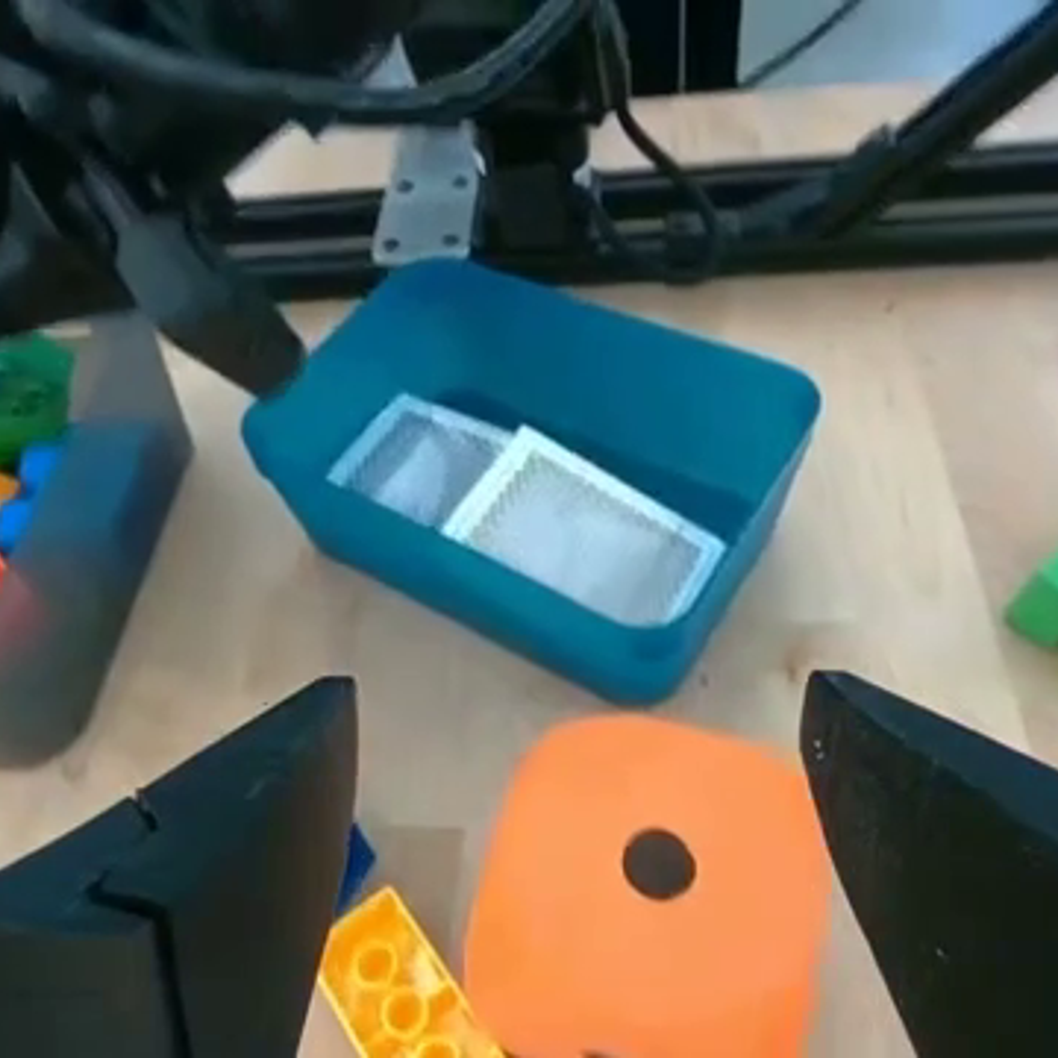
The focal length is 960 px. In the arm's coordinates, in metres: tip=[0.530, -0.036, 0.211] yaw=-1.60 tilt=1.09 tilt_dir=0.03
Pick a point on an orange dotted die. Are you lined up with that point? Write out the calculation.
Orange dotted die: at (653, 886)
Spot straight below the gripper: (599, 1028)
Offset right in the picture ~ 0.015 m
Offset up in the picture ~ 0.028 m
Picture right, in the arm's axes = (cos(yaw), sin(yaw)) = (cos(-1.60), sin(-1.60)) = (-0.029, -1.000)
Picture up, in the arm's axes = (-sin(yaw), cos(yaw)) = (1.000, -0.029)
Move = offset right * picture right + offset up * picture up = 0.015 * (-0.029, -1.000) + 0.028 * (1.000, -0.029) = (0.028, -0.016) m
Goal = tip + move = (0.530, -0.036) + (0.028, -0.016) = (0.558, -0.052) m
Distance to move = sqrt(0.028**2 + (-0.016)**2) = 0.032 m
Lined up (within 0.02 m)? 0.032 >= 0.02, so no
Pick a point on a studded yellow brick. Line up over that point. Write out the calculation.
Studded yellow brick: at (395, 985)
Spot straight below the gripper: (599, 1028)
Offset right in the picture ~ -0.057 m
Offset up in the picture ~ 0.027 m
Picture right, in the arm's axes = (cos(yaw), sin(yaw)) = (cos(-1.60), sin(-1.60)) = (-0.029, -1.000)
Picture up, in the arm's axes = (-sin(yaw), cos(yaw)) = (1.000, -0.029)
Move = offset right * picture right + offset up * picture up = -0.057 * (-0.029, -1.000) + 0.027 * (1.000, -0.029) = (0.029, 0.056) m
Goal = tip + move = (0.530, -0.036) + (0.029, 0.056) = (0.559, 0.020) m
Distance to move = sqrt(0.029**2 + 0.056**2) = 0.063 m
Lined up before the move (within 0.02 m)? 0.063 >= 0.02, so no
